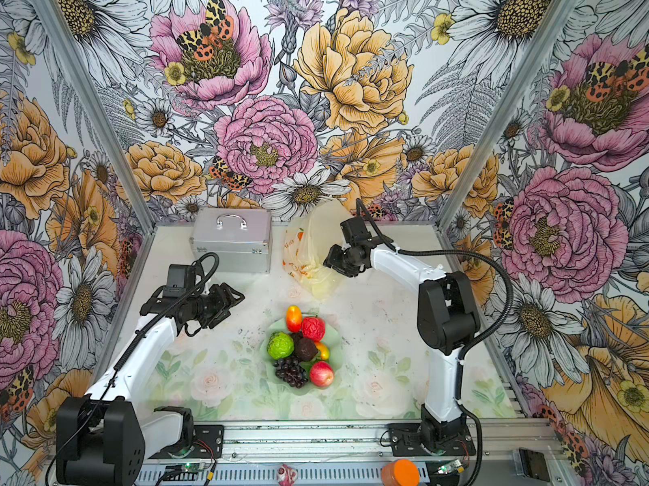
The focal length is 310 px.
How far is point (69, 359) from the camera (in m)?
0.81
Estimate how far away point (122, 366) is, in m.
0.47
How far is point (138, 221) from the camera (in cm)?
121.3
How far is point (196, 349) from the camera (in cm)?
91.3
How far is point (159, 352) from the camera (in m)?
0.53
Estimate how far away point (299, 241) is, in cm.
109.3
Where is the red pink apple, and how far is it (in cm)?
(321, 371), 76.5 cm
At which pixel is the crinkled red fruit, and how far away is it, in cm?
(313, 327), 85.1 cm
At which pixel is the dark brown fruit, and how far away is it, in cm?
(306, 350), 80.4 cm
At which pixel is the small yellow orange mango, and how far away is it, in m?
(324, 352), 0.844 m
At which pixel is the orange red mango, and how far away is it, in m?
(294, 312), 0.870 m
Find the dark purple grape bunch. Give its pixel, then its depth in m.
(289, 369), 0.798 m
